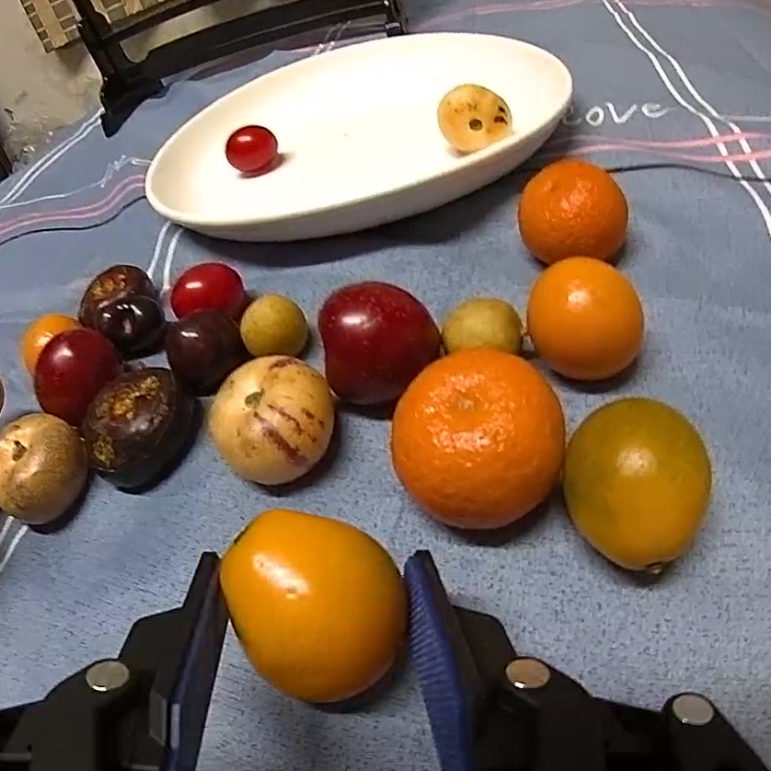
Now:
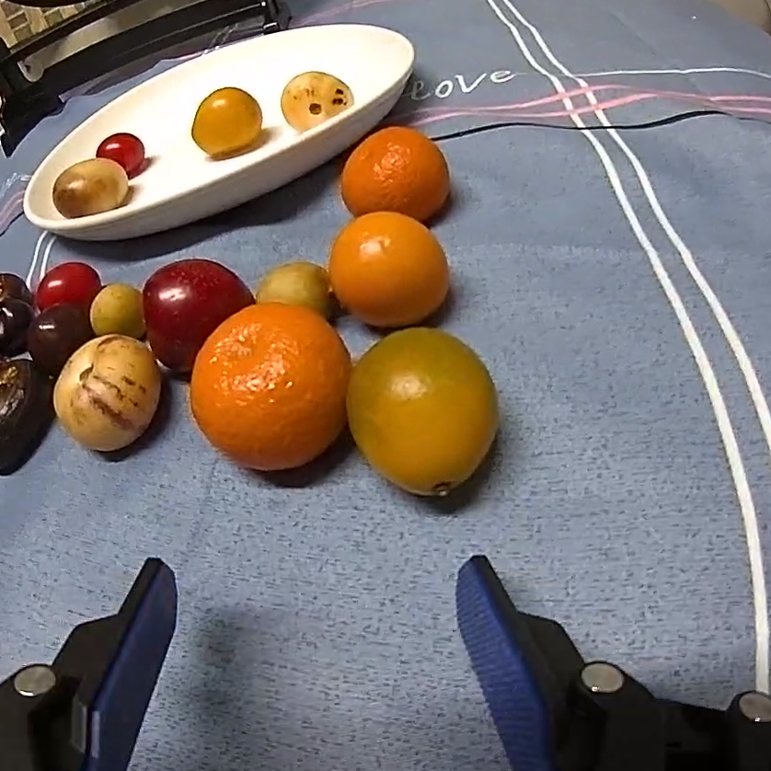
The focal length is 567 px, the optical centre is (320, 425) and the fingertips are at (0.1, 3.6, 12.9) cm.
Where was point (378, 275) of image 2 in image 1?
[583, 326]
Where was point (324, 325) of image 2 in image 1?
[541, 380]
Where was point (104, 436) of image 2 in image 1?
[272, 470]
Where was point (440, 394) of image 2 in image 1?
[672, 476]
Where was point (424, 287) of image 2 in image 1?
[624, 343]
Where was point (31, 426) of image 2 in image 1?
[173, 445]
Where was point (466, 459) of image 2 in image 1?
[682, 540]
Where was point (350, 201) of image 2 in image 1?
[530, 234]
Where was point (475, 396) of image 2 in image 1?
[700, 478]
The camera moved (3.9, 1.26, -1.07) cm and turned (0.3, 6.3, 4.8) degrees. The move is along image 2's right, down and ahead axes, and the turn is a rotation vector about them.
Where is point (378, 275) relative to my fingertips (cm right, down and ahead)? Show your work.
In image 1: (583, 326)
Lens distortion: too large to triangulate
Estimated depth ≈ 16.5 cm
Right of the camera = (x - centre x) * depth / focal length = (378 - 320) * 16.5 / 567 = 1.7 cm
Down from the camera = (y - centre y) * depth / focal length = (275 - 425) * 16.5 / 567 = -4.4 cm
Offset = (right, down, depth) - fingertips = (1.7, -4.4, 16.5) - (0.1, 3.6, 12.9) = (1.6, -8.0, 3.6) cm
Is that point where the fingertips would close? no
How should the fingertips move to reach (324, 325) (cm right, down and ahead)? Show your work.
In image 1: (541, 380)
Lens distortion: too large to triangulate
Estimated depth ≈ 14.7 cm
Right of the camera = (x - centre x) * depth / focal length = (324 - 320) * 14.7 / 567 = 0.1 cm
Down from the camera = (y - centre y) * depth / focal length = (325 - 425) * 14.7 / 567 = -2.6 cm
Offset = (right, down, depth) - fingertips = (0.1, -2.6, 14.7) - (0.1, 3.6, 12.9) = (0.0, -6.2, 1.8) cm
Is that point where the fingertips would close? no
